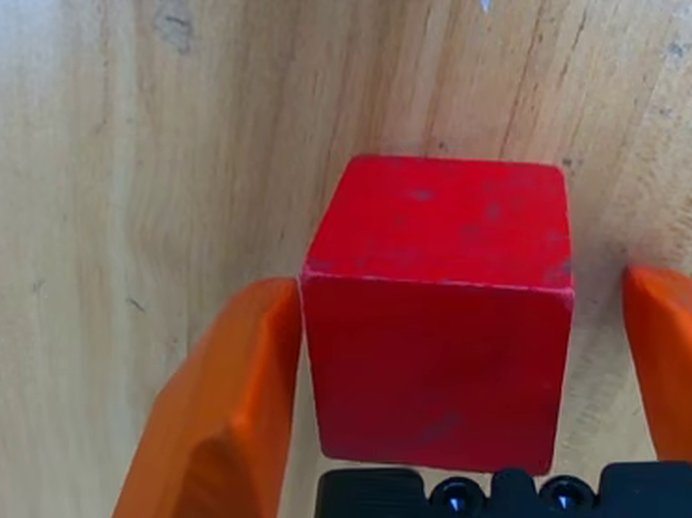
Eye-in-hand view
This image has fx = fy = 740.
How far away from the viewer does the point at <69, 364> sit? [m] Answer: 0.189 meters.
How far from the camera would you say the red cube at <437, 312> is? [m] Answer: 0.103 meters.
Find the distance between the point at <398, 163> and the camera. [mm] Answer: 134 millimeters.
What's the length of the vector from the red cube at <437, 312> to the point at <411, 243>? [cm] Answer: 1.2 centimeters.
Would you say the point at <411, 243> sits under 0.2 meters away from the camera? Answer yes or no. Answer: Yes.
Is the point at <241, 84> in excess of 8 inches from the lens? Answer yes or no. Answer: No.
